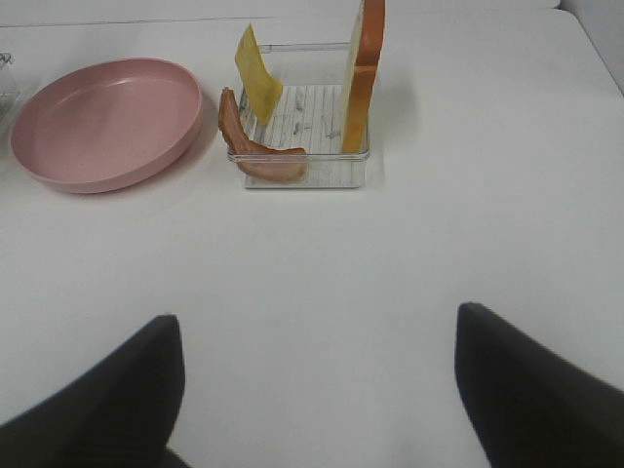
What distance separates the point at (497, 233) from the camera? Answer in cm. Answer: Approximately 42.9 centimetres
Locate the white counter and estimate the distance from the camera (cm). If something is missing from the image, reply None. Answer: (322, 253), 42.5 centimetres
